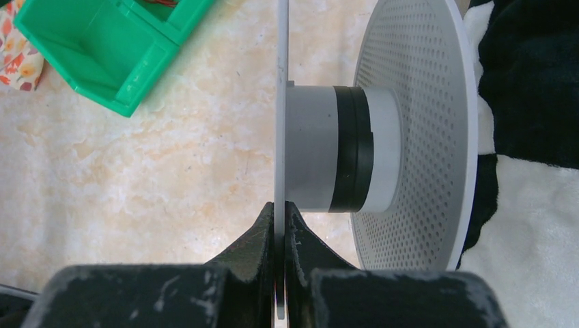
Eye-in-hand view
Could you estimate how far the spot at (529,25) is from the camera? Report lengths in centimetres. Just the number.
20.8
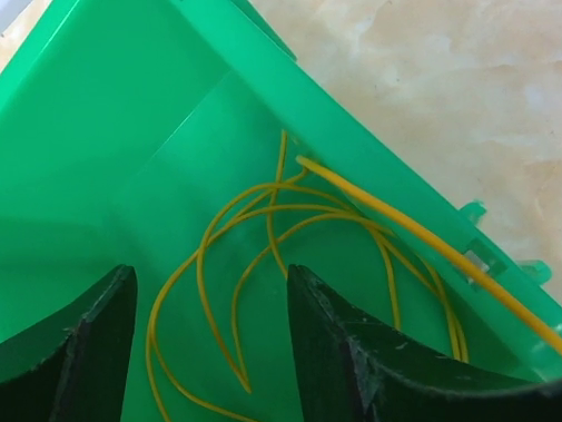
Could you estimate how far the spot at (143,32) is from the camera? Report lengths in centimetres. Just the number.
15.2
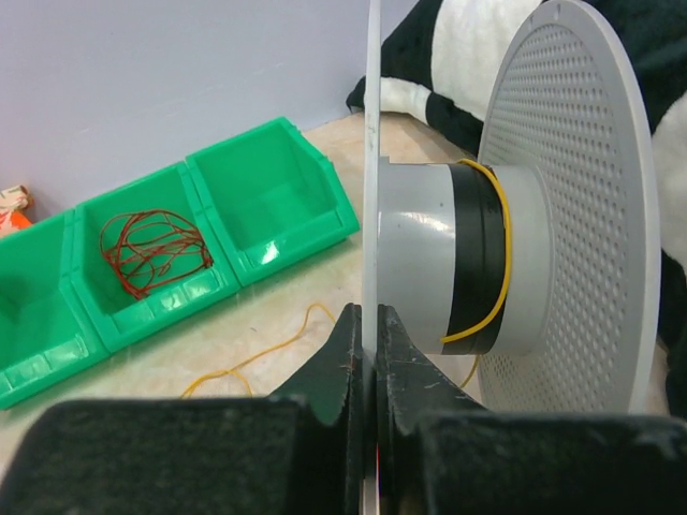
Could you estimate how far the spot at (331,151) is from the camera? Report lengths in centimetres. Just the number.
61.1
